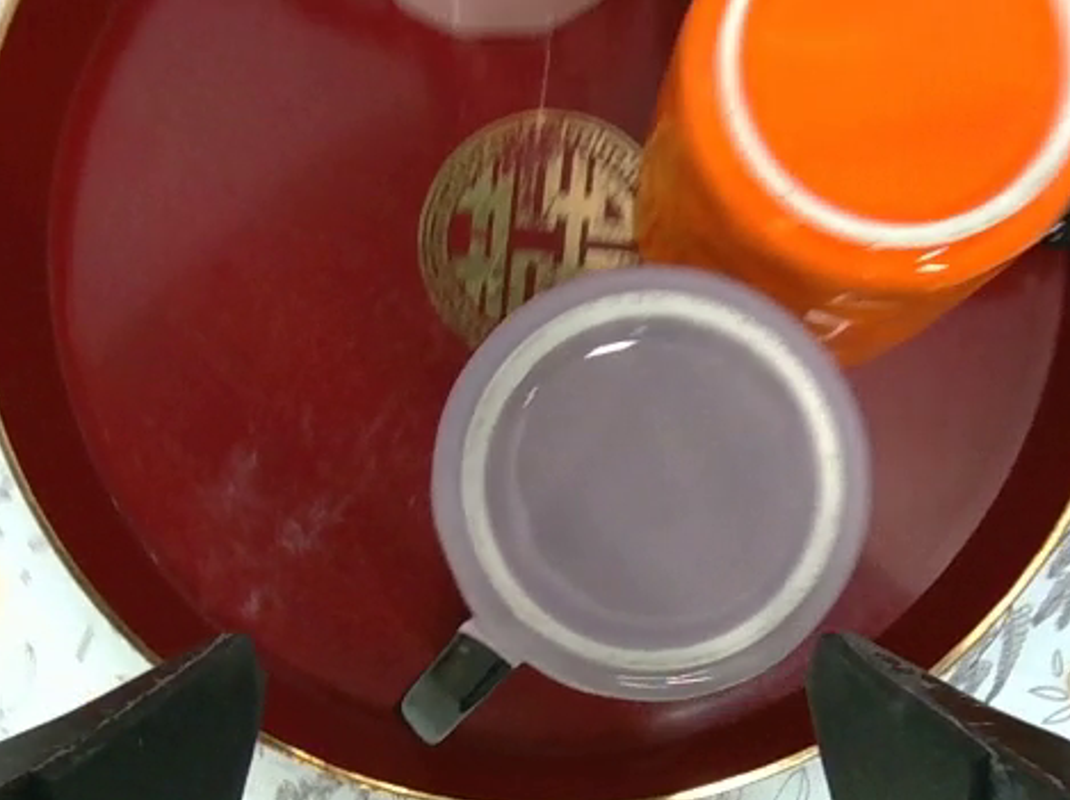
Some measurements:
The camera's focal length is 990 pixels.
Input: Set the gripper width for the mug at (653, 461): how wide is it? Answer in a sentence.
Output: It's about 8.2 centimeters across.
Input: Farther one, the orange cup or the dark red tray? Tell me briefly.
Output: The dark red tray.
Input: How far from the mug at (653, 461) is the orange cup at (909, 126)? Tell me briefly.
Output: About 7.9 centimeters apart.
